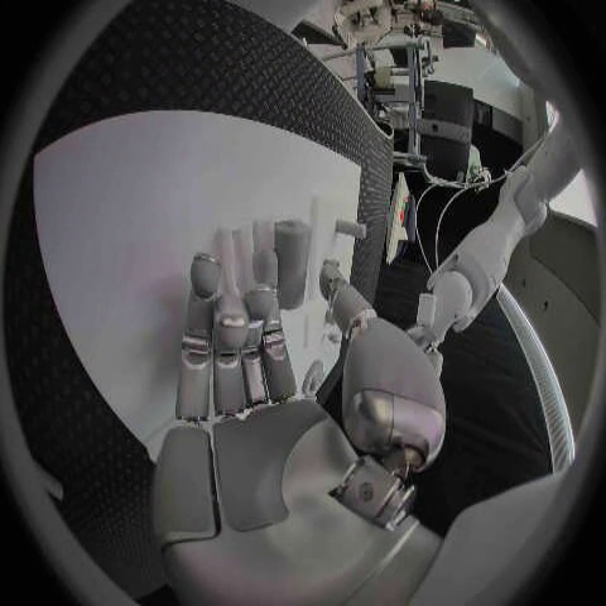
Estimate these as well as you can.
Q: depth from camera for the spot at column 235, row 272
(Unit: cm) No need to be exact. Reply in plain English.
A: Roughly 13 cm.
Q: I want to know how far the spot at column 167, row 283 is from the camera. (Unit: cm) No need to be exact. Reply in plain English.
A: I'd estimate 9 cm.
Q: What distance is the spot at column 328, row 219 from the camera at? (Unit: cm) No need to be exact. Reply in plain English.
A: Depth: 21 cm.
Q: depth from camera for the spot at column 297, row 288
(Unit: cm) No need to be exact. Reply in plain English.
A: I'd say 14 cm.
